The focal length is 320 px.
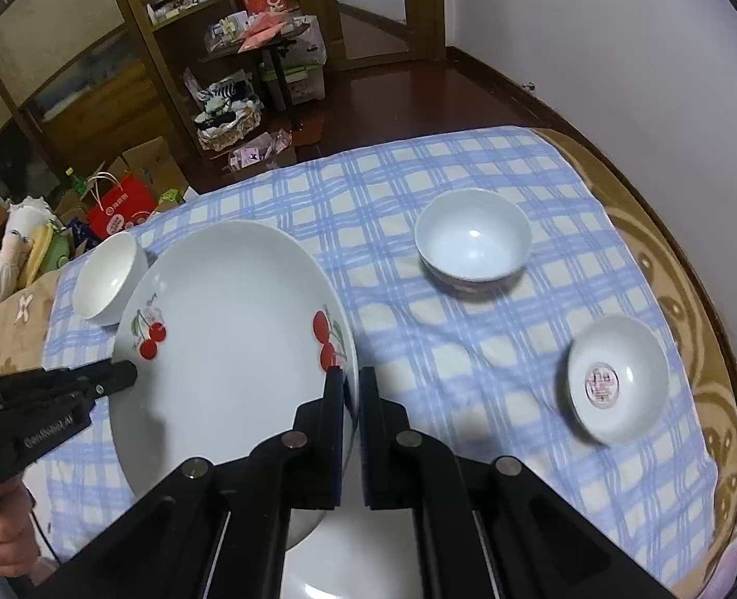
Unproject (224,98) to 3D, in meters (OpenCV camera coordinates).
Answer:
(-0.550, -0.786, 0.985)

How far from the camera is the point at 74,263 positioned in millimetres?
393

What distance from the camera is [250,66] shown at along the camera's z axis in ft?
3.69

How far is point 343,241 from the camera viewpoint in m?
0.35

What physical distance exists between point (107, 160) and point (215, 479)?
1.60 meters

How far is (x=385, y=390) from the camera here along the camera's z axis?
0.871 feet

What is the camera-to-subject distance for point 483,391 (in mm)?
246

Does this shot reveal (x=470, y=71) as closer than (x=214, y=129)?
No

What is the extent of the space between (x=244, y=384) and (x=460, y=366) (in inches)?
6.77

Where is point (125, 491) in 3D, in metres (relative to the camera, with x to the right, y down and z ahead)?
(-0.260, 0.214, 0.227)

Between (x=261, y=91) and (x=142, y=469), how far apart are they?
5.102 feet

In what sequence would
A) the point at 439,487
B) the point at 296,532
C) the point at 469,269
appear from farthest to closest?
1. the point at 469,269
2. the point at 296,532
3. the point at 439,487

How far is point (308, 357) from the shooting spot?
0.15 metres

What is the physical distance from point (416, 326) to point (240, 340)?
0.16 meters

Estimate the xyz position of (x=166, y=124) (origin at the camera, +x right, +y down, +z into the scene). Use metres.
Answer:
(-0.822, -0.720, 0.983)

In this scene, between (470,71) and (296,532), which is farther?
(470,71)

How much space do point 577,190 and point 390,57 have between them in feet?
5.87

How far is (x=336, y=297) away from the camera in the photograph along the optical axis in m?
0.14

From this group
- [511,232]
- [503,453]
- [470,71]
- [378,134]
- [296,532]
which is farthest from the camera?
[470,71]

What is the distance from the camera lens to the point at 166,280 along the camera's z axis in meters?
0.18

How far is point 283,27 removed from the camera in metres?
0.75

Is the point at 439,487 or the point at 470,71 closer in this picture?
the point at 439,487

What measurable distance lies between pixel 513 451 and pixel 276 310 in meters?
0.21
